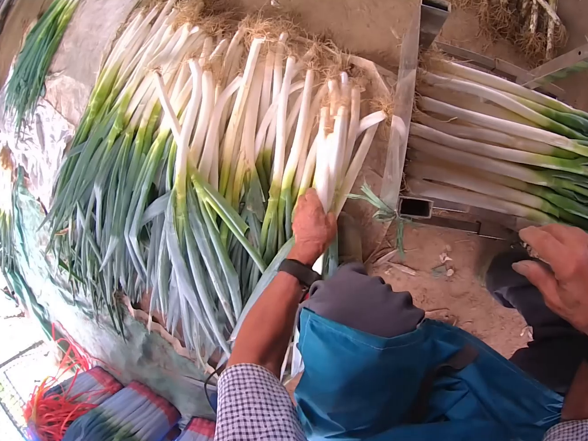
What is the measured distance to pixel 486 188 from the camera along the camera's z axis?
380mm

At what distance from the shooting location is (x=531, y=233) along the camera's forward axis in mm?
191

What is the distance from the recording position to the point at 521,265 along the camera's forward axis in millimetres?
199

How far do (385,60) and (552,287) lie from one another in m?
0.625

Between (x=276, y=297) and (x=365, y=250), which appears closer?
(x=276, y=297)

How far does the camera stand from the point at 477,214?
1.860 ft

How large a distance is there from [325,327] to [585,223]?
0.540 meters

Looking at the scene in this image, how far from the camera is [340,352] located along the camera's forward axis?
21.1 centimetres

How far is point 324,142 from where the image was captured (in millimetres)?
553

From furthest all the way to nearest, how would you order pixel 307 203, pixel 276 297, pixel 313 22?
1. pixel 313 22
2. pixel 307 203
3. pixel 276 297

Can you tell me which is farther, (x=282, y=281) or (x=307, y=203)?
(x=307, y=203)

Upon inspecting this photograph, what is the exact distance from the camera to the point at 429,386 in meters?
0.295

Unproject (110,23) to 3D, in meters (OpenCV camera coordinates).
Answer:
(-0.783, -0.746, 0.670)

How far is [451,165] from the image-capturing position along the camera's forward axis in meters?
0.382

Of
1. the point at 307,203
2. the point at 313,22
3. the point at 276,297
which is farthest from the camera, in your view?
the point at 313,22

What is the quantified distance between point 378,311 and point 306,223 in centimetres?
28.1

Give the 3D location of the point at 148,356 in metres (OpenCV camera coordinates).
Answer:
(-0.596, 0.540, 0.867)

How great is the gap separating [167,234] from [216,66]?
0.401 metres

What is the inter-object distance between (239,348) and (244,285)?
346mm

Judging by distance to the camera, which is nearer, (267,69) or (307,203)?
(307,203)

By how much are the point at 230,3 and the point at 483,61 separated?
0.711 metres

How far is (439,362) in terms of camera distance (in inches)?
12.98

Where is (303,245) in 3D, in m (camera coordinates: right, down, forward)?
(0.016, 0.044, 0.477)
